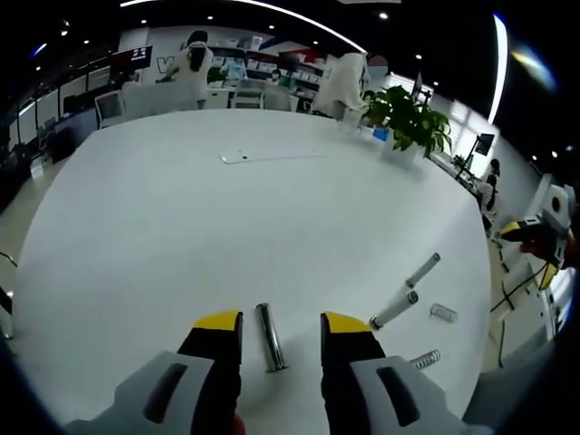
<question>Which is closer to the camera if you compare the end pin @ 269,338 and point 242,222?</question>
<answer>The end pin @ 269,338 is closer to the camera.</answer>
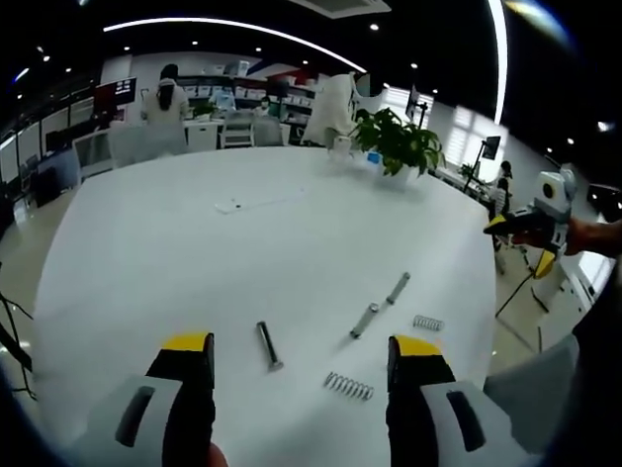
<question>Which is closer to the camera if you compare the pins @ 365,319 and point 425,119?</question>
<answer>The pins @ 365,319 is closer to the camera.</answer>
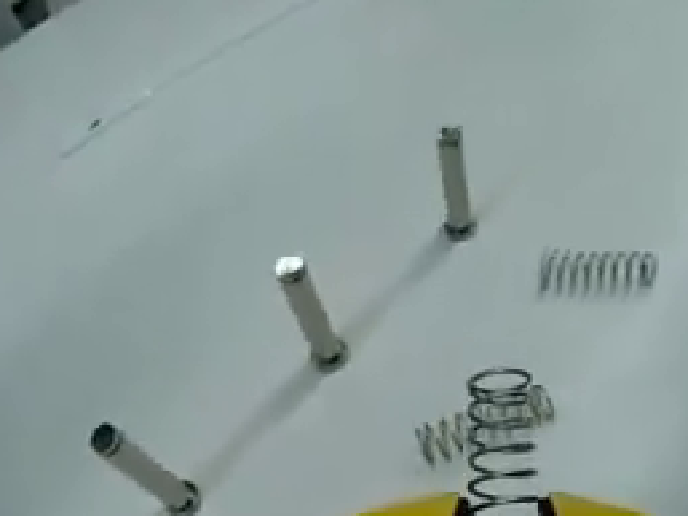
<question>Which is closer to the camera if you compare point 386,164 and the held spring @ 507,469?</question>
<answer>The held spring @ 507,469 is closer to the camera.</answer>
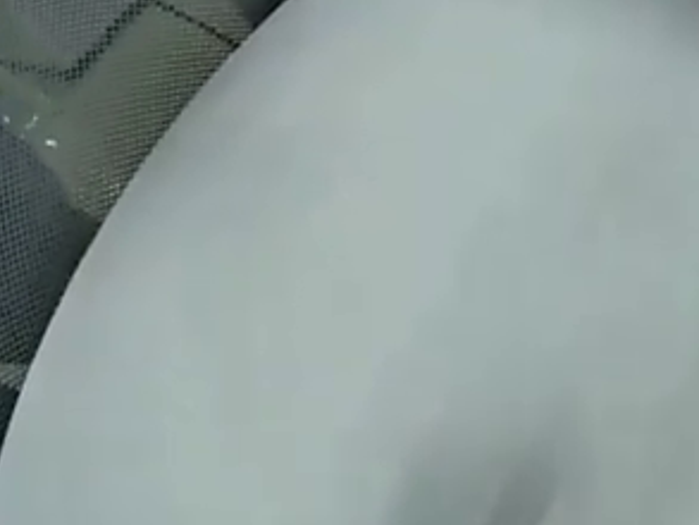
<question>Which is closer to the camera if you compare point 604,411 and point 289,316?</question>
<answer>Point 604,411 is closer to the camera.</answer>
